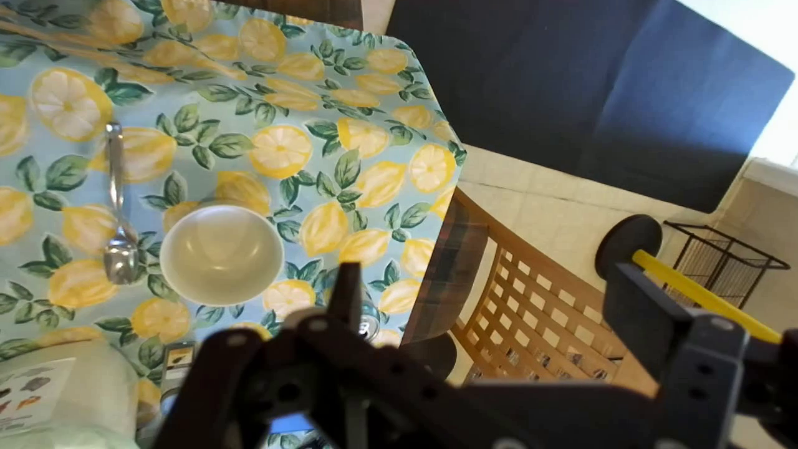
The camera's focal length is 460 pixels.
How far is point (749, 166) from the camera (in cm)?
222.8
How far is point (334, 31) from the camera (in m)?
0.841
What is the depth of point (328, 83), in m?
0.787
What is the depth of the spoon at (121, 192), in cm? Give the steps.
Physical size ≈ 20.0 cm
Edge pixels: (121, 126), (121, 284)
Apparent size = 284 - 126 = 158 px
Distance = focal length · physical size / apparent size = 460 · 20.0 / 158 = 58.2 cm
